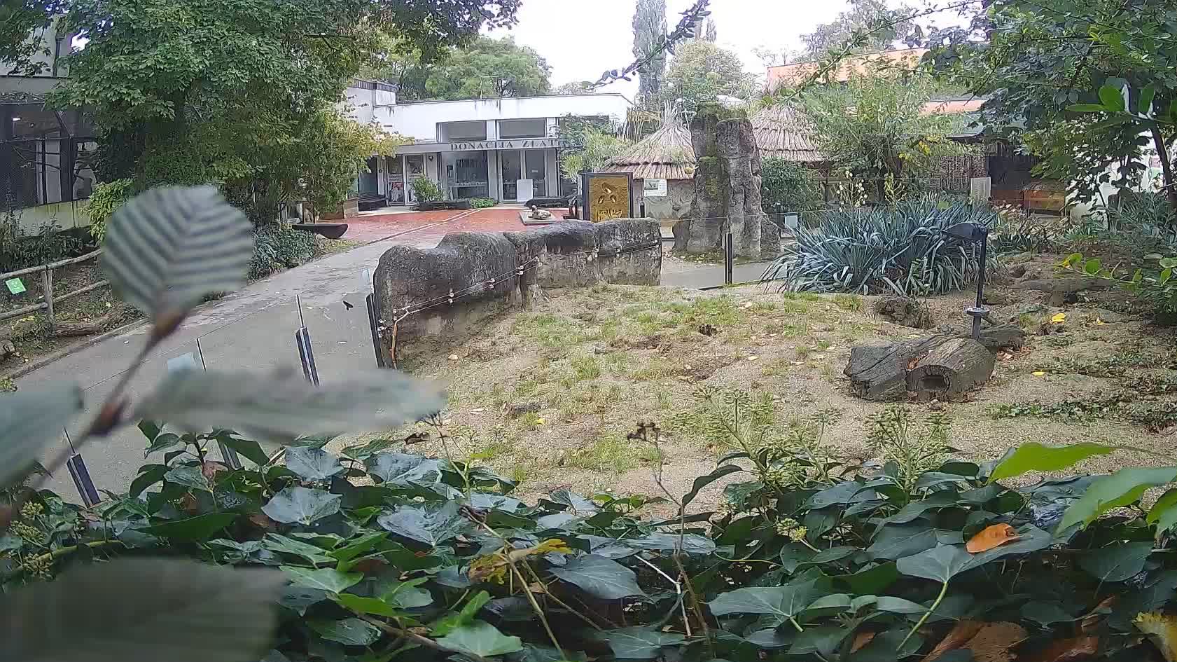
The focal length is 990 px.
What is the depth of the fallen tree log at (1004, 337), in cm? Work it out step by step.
Edges: (979, 339), (1025, 337)
Real size ≈ 23.0 cm
Size in the image = √((1025 - 979)² + (339 - 337)²) = 46 px
Depth = focal length × real size / size in the image = 990 × 23.0 / 46 = 495.0 cm
